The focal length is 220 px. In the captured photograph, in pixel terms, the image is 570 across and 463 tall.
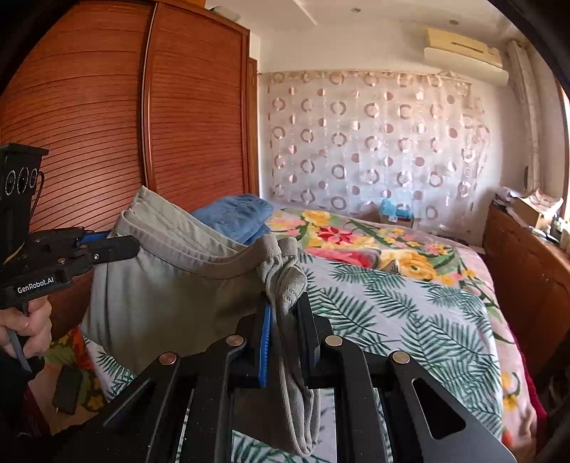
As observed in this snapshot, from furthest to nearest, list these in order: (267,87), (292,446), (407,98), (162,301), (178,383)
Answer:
(267,87) → (407,98) → (162,301) → (292,446) → (178,383)

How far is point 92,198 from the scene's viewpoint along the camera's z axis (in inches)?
26.46

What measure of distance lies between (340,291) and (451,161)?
2055mm

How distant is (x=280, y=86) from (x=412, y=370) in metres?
2.709

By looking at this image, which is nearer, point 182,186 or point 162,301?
point 162,301

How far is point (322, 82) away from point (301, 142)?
28.00 inches

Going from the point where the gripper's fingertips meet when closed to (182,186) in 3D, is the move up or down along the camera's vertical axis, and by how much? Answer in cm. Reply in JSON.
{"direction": "up", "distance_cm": 36.7}

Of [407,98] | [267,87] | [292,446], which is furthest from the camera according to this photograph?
[267,87]

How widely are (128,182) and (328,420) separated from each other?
3.422 ft

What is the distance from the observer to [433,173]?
1.759m

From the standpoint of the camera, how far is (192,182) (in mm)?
1173

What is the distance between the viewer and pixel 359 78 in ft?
5.579

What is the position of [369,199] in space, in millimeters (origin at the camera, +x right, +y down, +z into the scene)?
(866, -504, 2183)

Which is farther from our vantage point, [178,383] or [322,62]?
[322,62]

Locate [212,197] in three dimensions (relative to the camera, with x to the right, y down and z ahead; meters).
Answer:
(-0.418, -0.315, 1.343)

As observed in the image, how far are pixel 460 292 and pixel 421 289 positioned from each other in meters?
0.100

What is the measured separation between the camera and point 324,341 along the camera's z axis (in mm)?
81

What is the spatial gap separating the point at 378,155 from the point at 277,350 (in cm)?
228.6

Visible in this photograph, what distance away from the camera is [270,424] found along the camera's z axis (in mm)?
96

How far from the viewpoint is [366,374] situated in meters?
0.062

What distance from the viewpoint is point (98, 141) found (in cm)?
62.5

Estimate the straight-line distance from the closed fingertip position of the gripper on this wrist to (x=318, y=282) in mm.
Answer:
315

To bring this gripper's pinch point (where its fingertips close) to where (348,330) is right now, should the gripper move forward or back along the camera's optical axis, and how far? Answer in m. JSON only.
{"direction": "forward", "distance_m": 0.192}

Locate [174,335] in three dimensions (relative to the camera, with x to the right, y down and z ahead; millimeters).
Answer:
(-86, 68, 165)

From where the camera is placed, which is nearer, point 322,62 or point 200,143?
point 200,143

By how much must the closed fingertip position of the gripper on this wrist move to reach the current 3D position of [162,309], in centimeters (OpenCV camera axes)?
(-9.7, 1.1, 3.8)

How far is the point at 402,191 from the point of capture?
2001 mm
